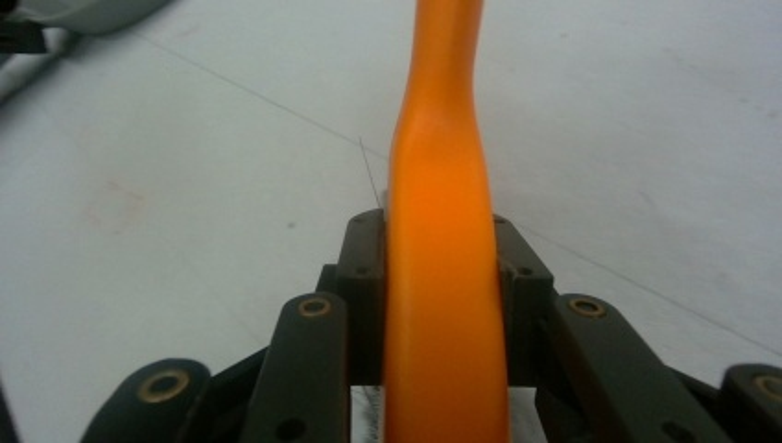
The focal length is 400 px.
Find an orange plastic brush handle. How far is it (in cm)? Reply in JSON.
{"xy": [443, 360], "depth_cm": 7.4}
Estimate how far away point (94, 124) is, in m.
0.282
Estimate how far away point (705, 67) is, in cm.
14.1
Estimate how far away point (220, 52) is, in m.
0.261
